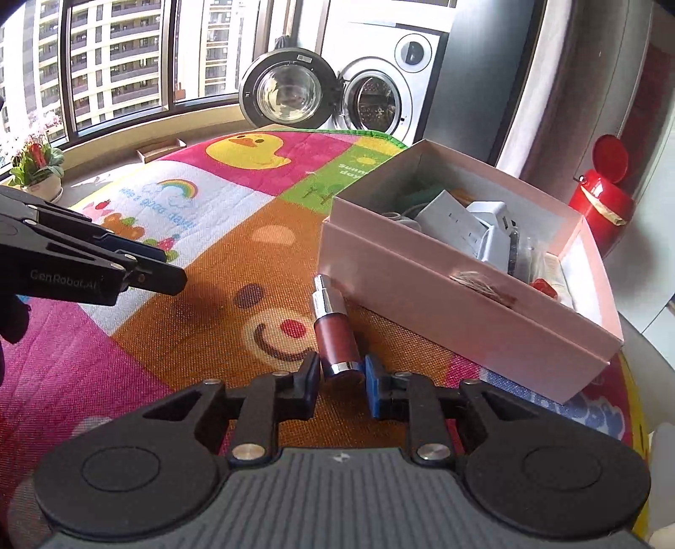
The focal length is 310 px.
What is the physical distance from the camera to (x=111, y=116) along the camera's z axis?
1412 mm

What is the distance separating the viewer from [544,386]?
167mm

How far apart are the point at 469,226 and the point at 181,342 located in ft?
0.77

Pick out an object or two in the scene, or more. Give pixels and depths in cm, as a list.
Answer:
- pink box (464,304): 16.6 cm
- red bin (603,199): 76.4 cm
- small red bottle (336,338): 14.6 cm
- colourful mat (211,304): 19.2 cm
- washing machine (371,97): 137.2 cm

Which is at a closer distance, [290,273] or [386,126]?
[290,273]

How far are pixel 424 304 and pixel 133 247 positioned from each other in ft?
0.62

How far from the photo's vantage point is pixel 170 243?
0.753 ft

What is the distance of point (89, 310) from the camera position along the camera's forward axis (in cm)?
16.6

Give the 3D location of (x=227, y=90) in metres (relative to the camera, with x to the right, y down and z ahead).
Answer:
(-0.856, -1.452, 1.897)

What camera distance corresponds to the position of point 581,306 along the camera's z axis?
0.20 meters

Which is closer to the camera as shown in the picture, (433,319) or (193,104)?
(433,319)

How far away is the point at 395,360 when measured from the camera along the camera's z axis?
0.18m

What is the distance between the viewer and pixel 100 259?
112mm

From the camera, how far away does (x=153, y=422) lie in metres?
0.06

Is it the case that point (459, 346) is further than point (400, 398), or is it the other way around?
point (459, 346)

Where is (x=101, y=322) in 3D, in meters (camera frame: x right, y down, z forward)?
(-0.161, 0.024, 0.162)

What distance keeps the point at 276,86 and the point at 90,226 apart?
1.60m

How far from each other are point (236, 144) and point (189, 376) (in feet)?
1.12
